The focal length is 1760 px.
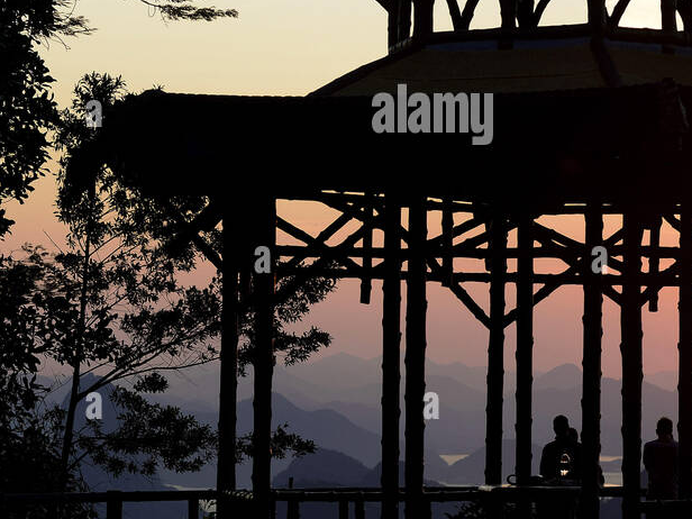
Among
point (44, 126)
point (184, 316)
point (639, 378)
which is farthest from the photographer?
point (184, 316)

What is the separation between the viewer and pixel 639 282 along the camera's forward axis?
18798 mm

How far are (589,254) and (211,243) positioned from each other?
582 centimetres

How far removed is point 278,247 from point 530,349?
22.5 ft

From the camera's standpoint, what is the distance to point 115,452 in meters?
47.2

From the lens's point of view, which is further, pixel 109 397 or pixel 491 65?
pixel 109 397

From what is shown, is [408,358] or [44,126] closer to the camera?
[408,358]

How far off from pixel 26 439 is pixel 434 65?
16.8 meters

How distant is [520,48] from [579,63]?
1.10 m

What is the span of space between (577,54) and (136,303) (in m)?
26.3

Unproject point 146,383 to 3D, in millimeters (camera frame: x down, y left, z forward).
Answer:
(3279, 5276, 47304)

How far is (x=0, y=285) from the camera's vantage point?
26.5 meters

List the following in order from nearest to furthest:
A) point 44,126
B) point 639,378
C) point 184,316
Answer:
1. point 639,378
2. point 44,126
3. point 184,316

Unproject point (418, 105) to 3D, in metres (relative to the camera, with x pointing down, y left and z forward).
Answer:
(-1.77, -0.83, 20.11)

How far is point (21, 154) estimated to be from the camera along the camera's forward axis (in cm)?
2576

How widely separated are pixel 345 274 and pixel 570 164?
12.9 feet

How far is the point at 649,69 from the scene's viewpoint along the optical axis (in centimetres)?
2142

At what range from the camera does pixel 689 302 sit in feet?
72.3

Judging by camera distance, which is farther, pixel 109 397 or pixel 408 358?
pixel 109 397

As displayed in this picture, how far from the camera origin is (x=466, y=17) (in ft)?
77.7

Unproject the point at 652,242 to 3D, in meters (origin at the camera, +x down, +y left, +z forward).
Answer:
(-0.26, -4.73, 27.04)

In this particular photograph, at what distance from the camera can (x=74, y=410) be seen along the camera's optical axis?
4474 centimetres

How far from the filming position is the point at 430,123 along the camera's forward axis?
783 inches
